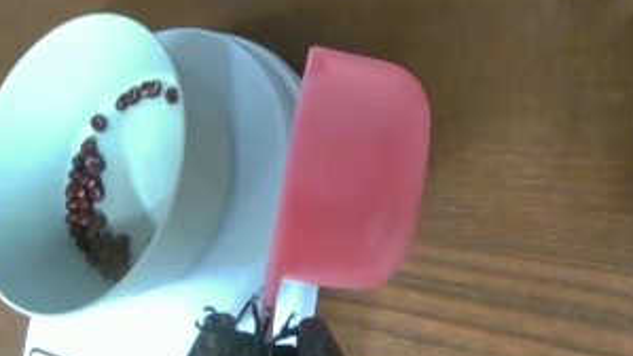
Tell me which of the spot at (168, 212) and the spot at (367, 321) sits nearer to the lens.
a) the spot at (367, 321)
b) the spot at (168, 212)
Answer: b
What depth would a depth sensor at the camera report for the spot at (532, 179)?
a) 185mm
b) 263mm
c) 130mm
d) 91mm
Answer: b
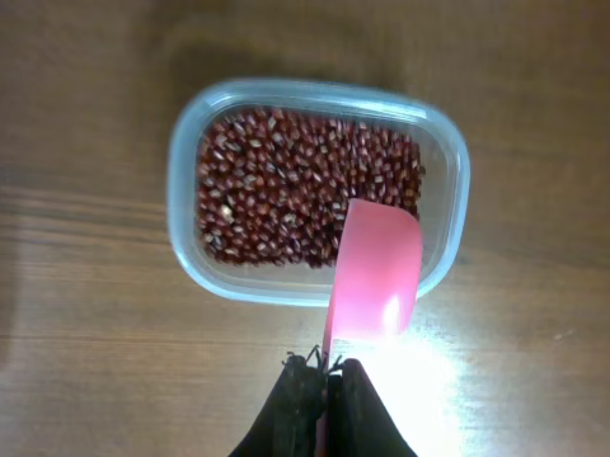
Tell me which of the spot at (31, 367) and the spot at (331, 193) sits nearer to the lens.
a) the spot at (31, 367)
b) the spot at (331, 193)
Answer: b
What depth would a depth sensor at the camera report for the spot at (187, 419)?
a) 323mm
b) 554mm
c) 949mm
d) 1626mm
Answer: a
